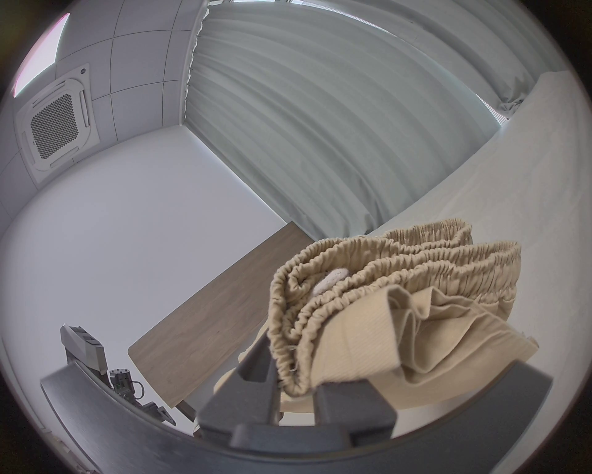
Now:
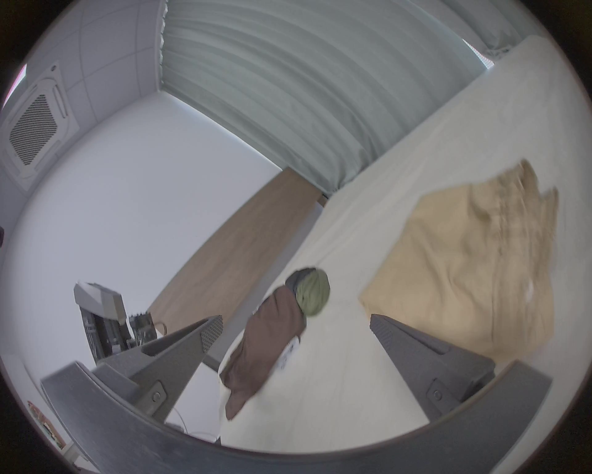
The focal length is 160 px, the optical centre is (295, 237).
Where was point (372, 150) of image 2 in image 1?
[378, 215]
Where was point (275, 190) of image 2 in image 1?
[276, 246]
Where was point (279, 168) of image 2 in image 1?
[284, 222]
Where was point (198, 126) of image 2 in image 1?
[212, 168]
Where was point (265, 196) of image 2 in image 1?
[266, 251]
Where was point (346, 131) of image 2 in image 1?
[352, 195]
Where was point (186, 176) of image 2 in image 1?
[191, 218]
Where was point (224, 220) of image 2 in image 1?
[221, 271]
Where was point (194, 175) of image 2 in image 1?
[199, 219]
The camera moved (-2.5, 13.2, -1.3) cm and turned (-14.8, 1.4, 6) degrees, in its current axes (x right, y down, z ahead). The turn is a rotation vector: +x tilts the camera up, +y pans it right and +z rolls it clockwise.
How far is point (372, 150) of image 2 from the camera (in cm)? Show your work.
In image 1: (378, 215)
Lens distortion: too large to triangulate
Depth ≈ 91.1 cm
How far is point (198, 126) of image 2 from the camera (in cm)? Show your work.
In image 1: (212, 168)
Lens distortion: too large to triangulate
Depth ≈ 121.3 cm
